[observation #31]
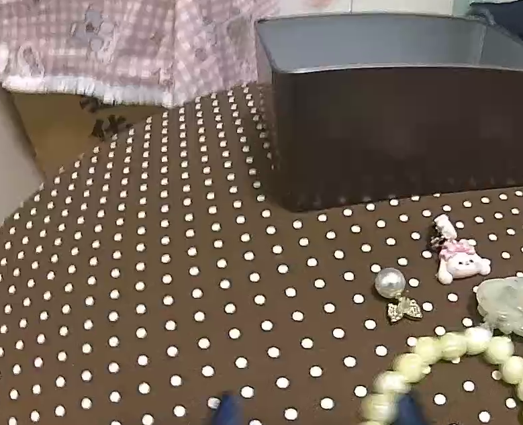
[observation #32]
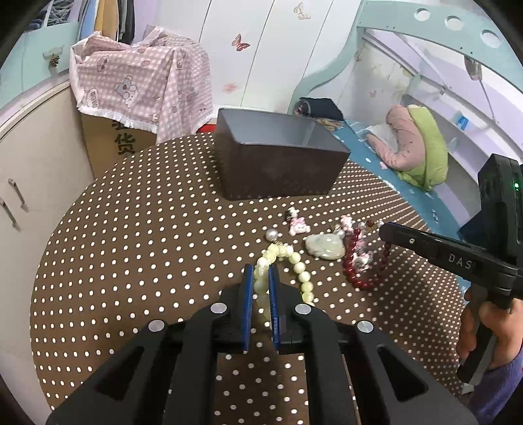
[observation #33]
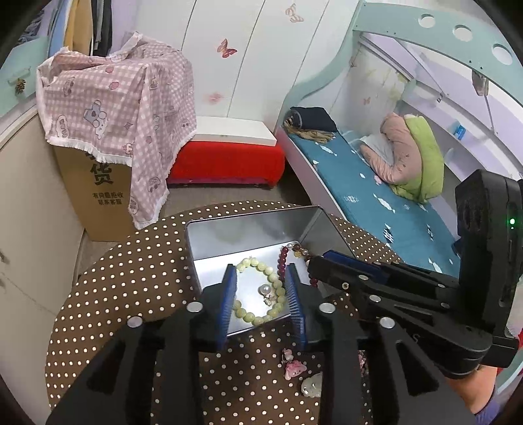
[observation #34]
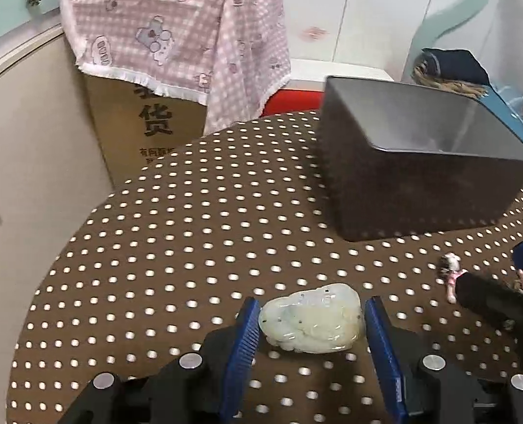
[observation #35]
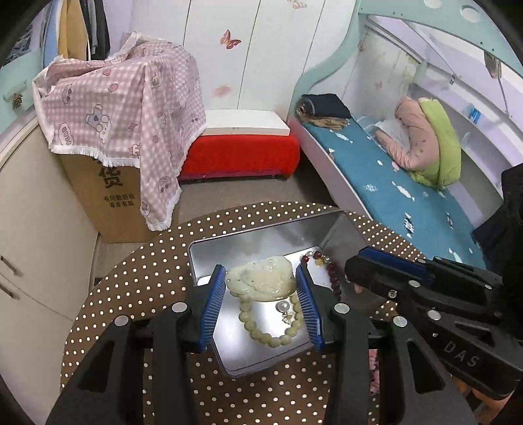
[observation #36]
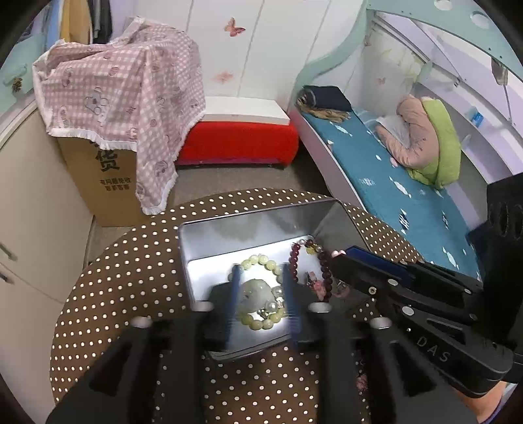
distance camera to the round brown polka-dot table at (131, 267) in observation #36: 166 millimetres
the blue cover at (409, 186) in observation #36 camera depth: 978 millimetres
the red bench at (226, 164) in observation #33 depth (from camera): 1183 millimetres
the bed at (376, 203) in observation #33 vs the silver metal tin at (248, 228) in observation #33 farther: the bed
